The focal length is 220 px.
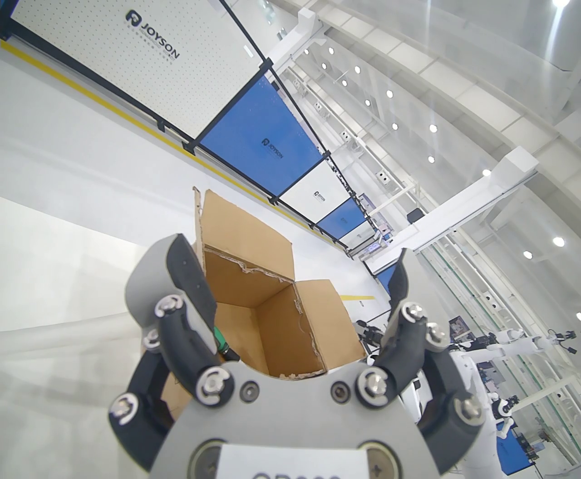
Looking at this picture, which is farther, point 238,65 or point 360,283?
point 360,283

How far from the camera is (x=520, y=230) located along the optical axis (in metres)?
5.16

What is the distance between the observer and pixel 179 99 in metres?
1.82

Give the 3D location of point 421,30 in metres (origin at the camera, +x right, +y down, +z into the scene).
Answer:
(2.779, -4.594, 4.340)

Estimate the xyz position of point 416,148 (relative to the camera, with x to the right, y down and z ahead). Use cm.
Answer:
(361.6, -271.9, 630.3)

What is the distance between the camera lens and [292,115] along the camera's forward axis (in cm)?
238.5

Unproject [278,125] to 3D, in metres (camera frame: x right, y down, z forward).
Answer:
(-0.177, -1.288, 2.412)

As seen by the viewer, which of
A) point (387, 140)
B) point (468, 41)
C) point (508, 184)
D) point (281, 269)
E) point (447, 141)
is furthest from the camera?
point (387, 140)

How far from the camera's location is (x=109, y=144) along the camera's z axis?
1350mm

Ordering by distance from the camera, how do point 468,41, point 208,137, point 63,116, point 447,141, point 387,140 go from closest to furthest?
point 63,116 < point 208,137 < point 468,41 < point 447,141 < point 387,140

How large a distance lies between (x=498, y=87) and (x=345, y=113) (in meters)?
3.75

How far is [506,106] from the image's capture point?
427.1 centimetres

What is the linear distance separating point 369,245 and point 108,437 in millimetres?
5916

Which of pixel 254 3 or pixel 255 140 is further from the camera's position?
pixel 254 3

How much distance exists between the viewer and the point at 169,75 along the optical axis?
165.6 cm

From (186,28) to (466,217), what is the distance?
20.532ft

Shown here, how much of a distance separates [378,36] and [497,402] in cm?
847.1

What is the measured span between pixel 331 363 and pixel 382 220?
622.4 centimetres

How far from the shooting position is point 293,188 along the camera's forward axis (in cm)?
333.6

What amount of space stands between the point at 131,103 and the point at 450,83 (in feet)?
20.36

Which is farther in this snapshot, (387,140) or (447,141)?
(387,140)

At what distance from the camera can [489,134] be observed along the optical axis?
4.68m

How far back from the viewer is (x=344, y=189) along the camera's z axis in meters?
3.86
